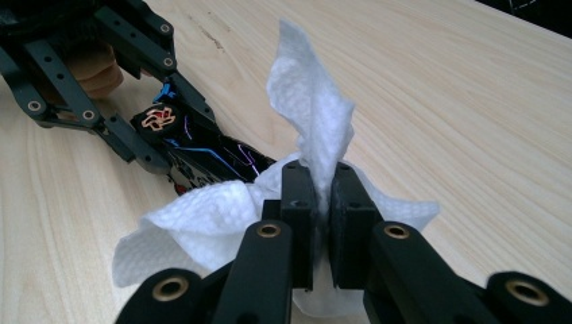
[request] ok so the point at (395,138) and the bunched white wipe located at (310,107), which one is further away from the camera in this shot
[reply] the point at (395,138)
[request] Give me the depth of the point at (381,72). Report lengths in mm.
[reply] 283 millimeters
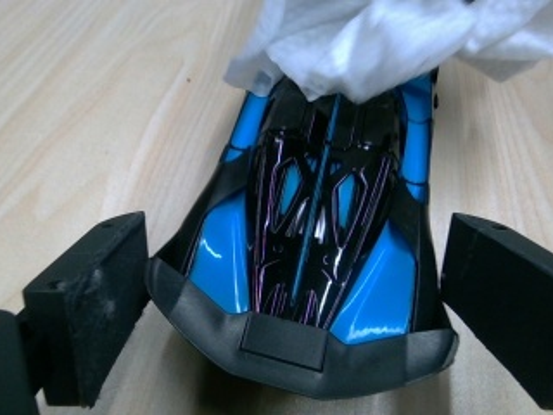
[request] ok so the point at (419,97) and the point at (389,223), which one is further away from the camera in this shot
[reply] the point at (419,97)
[request] Give me the depth of the wipe located at (381,44). Report lengths in mm.
[reply] 103 millimeters
